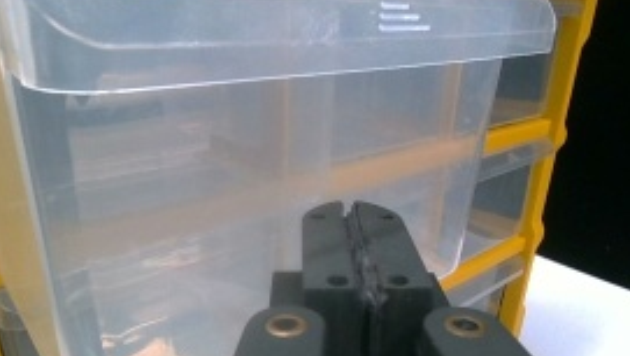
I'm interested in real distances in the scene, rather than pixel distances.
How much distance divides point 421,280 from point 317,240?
2.6 cm

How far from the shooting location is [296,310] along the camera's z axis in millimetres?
75

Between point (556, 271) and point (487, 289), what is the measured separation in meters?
0.285

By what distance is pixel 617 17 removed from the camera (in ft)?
3.713

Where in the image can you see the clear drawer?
(247, 154)

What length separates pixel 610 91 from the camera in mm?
1160

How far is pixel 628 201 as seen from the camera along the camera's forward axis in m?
1.169

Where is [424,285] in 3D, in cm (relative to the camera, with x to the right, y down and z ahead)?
(1.8, 1.8, 8.3)

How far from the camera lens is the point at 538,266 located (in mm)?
620

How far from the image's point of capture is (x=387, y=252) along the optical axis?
94mm

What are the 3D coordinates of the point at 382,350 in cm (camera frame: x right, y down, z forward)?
(1.1, 2.8, 8.2)

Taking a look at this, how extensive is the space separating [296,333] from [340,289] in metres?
0.015

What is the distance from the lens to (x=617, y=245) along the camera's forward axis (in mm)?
1208

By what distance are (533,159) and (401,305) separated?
317mm

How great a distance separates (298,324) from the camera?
0.073m
